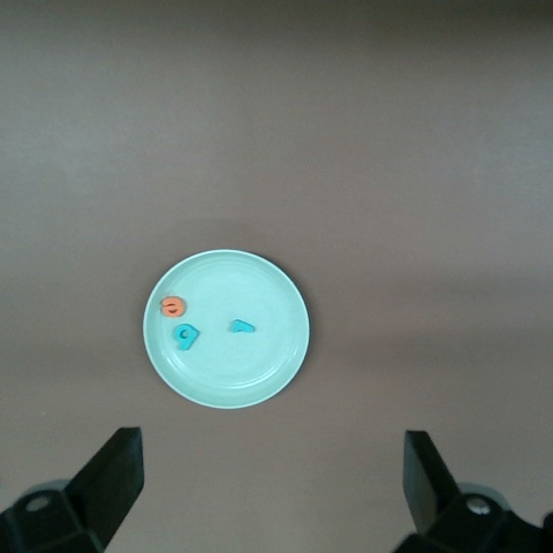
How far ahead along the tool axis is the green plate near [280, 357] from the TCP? approx. 39.1 cm
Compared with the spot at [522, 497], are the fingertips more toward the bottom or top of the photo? top
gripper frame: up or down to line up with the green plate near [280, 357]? down
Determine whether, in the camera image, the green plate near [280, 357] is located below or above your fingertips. above
